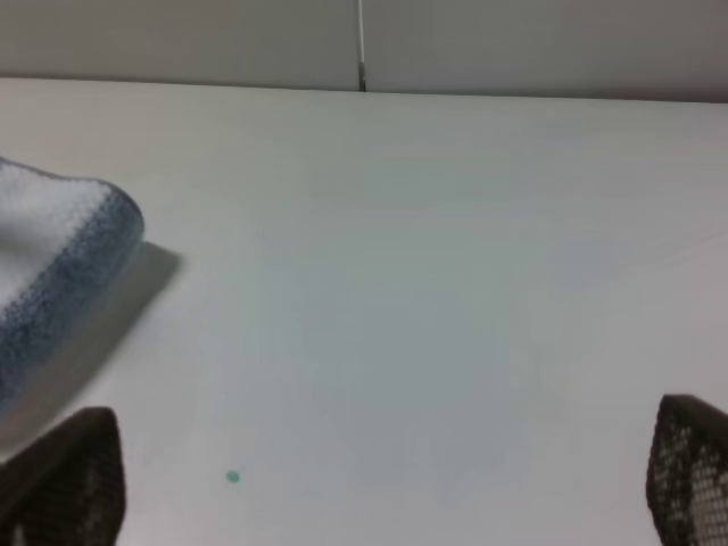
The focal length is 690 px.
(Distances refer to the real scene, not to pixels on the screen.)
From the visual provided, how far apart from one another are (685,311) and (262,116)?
39.7 cm

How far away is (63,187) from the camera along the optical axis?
482mm

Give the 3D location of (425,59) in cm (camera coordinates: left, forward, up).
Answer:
(-5.4, 65.1, 20.2)

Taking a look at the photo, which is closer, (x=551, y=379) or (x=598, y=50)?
(x=551, y=379)

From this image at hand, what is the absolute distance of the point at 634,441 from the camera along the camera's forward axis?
1.350 ft

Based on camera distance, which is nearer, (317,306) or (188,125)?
(317,306)

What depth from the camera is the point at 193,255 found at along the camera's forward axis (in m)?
0.523

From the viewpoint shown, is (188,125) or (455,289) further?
(188,125)

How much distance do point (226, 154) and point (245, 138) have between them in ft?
0.090

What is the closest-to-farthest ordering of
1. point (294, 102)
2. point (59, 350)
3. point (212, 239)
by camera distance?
point (59, 350)
point (212, 239)
point (294, 102)

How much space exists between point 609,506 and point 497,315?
144 millimetres

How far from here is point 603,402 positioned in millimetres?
430

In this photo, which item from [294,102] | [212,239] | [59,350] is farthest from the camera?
[294,102]

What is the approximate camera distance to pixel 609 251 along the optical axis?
51.8cm

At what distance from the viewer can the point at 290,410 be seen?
1.416ft

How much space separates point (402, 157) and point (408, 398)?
0.802ft

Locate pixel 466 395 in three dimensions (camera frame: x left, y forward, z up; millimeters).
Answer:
(-62, 436, -75)

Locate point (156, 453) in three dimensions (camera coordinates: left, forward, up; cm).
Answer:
(12.5, 41.4, -10.5)

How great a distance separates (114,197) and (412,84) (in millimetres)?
320

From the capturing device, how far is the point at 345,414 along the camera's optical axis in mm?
428

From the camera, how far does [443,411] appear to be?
0.429 m

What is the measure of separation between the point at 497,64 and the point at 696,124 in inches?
7.26

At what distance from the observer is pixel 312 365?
1.489 feet
